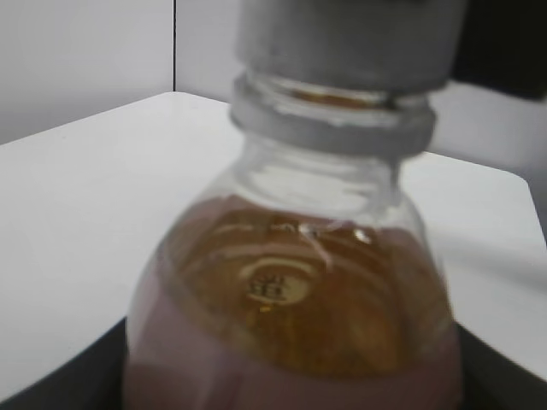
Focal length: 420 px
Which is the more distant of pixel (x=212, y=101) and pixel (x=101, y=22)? Pixel (x=212, y=101).
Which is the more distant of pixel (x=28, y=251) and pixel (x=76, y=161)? Pixel (x=76, y=161).
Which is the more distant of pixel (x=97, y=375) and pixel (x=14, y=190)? Pixel (x=14, y=190).
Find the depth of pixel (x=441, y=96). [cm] About 50.6 centimeters.
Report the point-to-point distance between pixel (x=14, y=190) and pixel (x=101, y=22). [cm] Around 27.8 centimeters, point to point.
